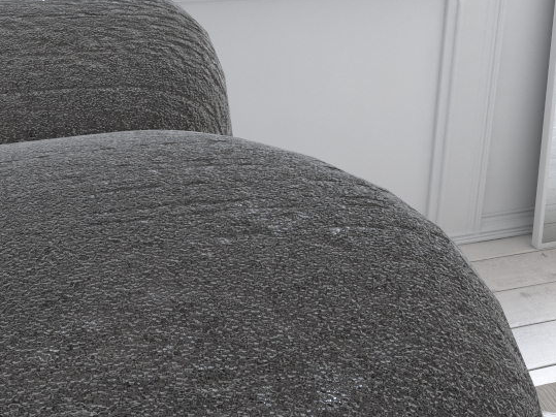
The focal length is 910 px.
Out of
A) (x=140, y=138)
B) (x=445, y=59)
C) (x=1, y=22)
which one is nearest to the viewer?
(x=140, y=138)

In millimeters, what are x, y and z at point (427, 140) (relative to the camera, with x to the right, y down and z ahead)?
(424, -192, 2581)

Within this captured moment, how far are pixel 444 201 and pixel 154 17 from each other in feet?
7.95

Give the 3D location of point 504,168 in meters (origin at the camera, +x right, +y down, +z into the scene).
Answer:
(0.68, -0.12, 2.71)

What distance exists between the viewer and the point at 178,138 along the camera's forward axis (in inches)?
8.0

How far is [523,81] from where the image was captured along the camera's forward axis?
2.61m

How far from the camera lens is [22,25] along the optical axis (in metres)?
0.27

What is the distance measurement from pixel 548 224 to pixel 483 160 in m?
0.28

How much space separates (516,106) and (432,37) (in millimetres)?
369

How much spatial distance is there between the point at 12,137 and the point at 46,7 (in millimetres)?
75

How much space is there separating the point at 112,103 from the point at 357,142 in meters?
2.28

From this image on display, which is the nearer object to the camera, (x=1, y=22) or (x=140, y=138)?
(x=140, y=138)

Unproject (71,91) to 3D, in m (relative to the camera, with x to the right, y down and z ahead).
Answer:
(-0.06, -0.03, 0.25)

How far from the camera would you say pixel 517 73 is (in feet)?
8.50

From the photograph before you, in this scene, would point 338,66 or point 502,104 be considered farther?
point 502,104

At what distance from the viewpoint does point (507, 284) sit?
2.51 m

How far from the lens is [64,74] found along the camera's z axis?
25cm

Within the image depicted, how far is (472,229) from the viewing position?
8.98 ft

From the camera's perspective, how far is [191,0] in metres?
2.11

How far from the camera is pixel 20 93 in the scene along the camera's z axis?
24 cm

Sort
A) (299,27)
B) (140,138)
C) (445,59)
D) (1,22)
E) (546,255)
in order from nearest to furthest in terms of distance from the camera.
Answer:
(140,138) < (1,22) < (299,27) < (445,59) < (546,255)

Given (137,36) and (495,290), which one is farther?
(495,290)

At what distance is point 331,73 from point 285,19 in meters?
0.20
